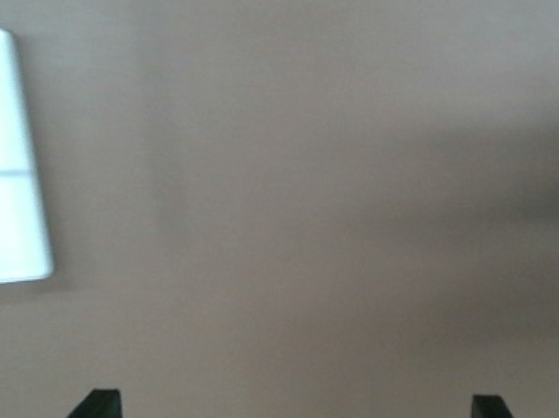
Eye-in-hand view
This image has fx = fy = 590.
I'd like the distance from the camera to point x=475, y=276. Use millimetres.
634
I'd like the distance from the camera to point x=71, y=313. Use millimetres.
618
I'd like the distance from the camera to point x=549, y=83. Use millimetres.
594
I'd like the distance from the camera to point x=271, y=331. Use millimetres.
634
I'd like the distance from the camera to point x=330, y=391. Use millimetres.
653
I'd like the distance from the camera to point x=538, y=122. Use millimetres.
602
